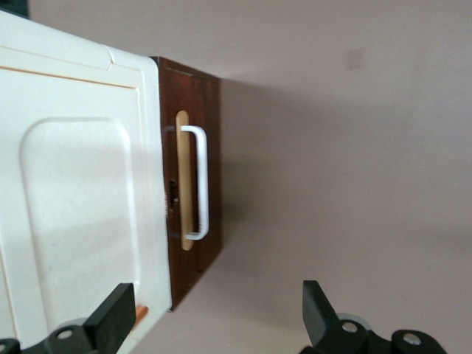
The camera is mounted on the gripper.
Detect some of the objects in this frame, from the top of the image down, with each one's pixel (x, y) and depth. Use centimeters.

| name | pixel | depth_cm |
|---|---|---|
| brown wooden cabinet | [196, 92] | 44.2 |
| white cabinet door | [82, 206] | 25.7 |

